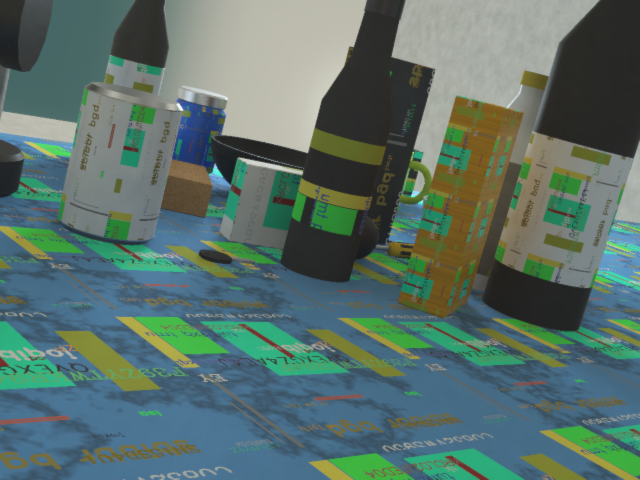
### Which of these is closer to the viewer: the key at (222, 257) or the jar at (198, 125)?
The key is the nearer one.

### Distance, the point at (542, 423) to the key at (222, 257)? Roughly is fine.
Just about 0.29 m.

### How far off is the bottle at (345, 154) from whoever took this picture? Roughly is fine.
About 0.75 m from the camera.

